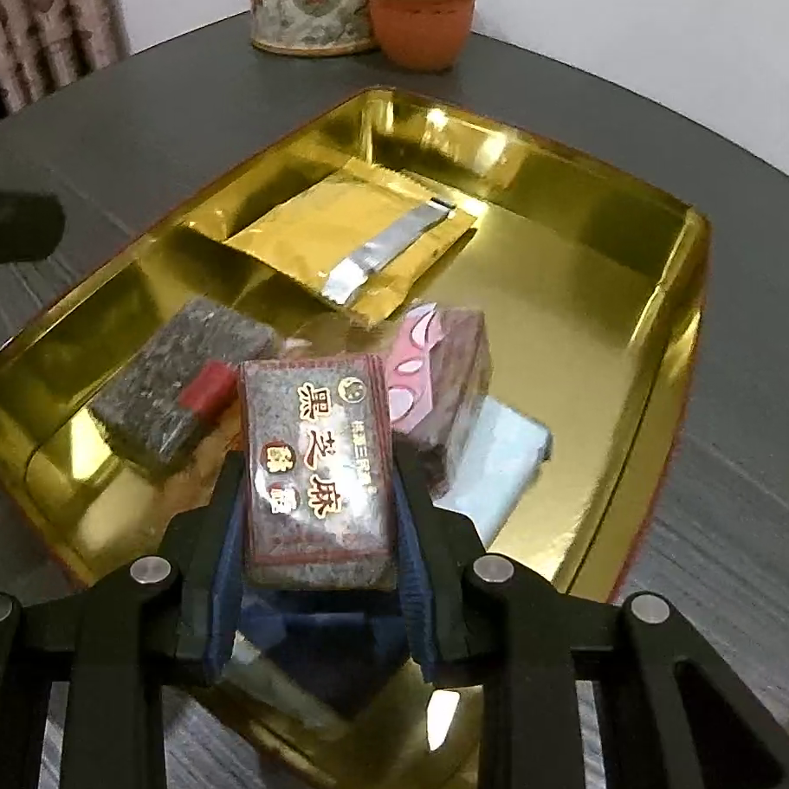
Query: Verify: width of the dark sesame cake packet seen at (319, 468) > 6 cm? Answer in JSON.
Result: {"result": false}
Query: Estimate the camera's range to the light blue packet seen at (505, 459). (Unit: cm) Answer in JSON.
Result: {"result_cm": 15.0}
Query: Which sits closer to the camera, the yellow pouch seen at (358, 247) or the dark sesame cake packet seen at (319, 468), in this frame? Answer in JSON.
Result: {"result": "dark sesame cake packet"}
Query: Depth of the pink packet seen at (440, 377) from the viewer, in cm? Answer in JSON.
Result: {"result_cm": 13.5}
